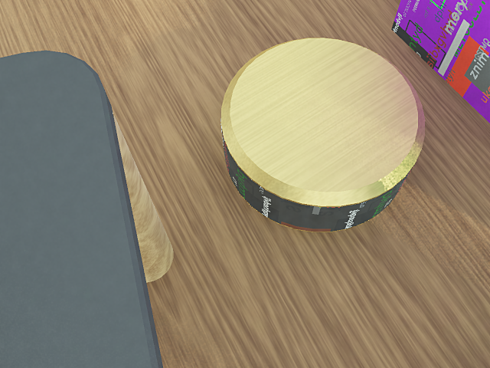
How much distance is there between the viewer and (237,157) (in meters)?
0.20

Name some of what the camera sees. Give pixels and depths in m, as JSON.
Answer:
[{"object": "can", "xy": [320, 133], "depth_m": 0.196}]

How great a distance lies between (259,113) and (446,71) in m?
0.11

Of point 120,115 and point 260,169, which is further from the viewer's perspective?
point 120,115

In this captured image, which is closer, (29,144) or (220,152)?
(29,144)

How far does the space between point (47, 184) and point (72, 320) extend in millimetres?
30

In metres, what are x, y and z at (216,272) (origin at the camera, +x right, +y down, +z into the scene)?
(-0.012, 0.037, 0.207)

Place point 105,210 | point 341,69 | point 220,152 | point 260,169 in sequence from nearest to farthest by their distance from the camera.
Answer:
1. point 105,210
2. point 260,169
3. point 341,69
4. point 220,152

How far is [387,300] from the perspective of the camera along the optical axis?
0.20 metres

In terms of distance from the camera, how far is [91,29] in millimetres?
272

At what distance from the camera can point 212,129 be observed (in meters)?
0.24

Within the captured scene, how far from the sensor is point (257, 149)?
0.635 feet

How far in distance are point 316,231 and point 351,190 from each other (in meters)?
0.03

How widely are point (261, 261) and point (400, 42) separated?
143 millimetres

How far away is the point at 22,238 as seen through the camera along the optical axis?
9.8cm

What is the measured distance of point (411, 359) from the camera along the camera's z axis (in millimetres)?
190

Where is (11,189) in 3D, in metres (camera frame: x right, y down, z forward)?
(-0.049, 0.001, 0.104)

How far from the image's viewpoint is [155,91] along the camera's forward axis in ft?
0.82
